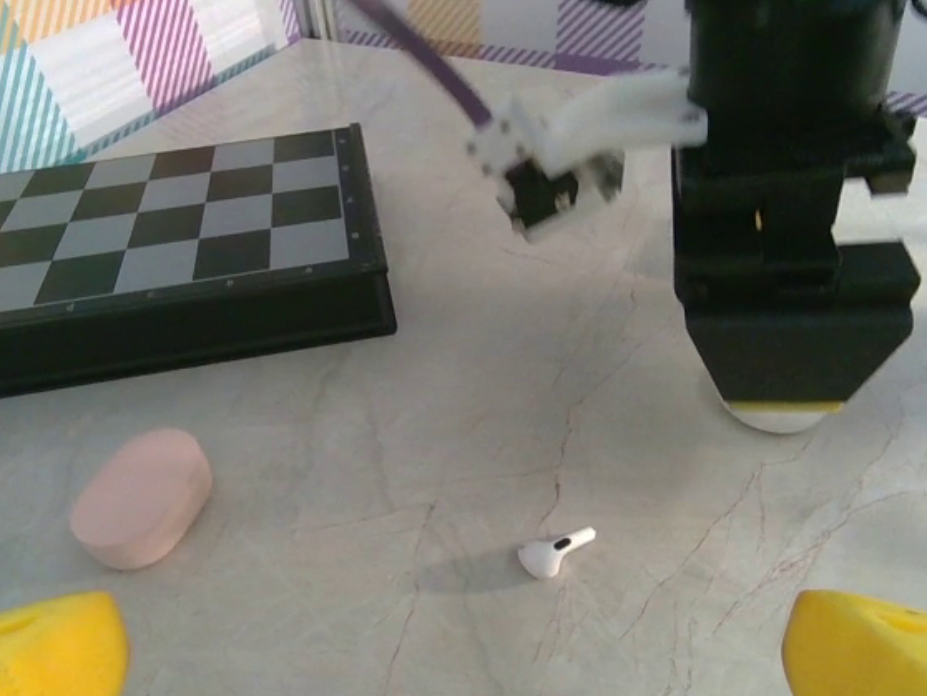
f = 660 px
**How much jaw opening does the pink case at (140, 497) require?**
Roughly 56 millimeters

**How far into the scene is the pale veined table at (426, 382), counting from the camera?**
Roughly 327 millimeters

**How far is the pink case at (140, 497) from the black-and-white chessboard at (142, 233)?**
Roughly 175 millimeters

